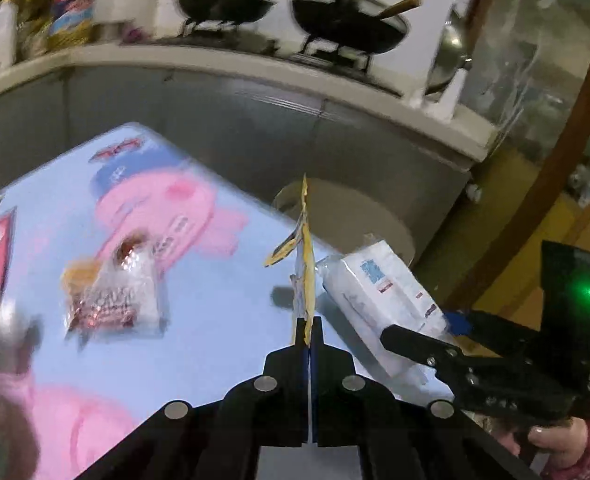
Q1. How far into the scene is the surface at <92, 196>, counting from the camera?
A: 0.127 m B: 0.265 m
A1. B

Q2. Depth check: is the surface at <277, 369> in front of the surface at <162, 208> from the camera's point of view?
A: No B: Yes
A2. B

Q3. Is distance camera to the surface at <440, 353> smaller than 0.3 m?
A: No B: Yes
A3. B

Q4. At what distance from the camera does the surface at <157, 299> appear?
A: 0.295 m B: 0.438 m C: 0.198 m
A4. C

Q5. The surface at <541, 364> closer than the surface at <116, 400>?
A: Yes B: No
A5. A

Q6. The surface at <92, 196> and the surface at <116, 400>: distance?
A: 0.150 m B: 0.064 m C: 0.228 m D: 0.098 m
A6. C

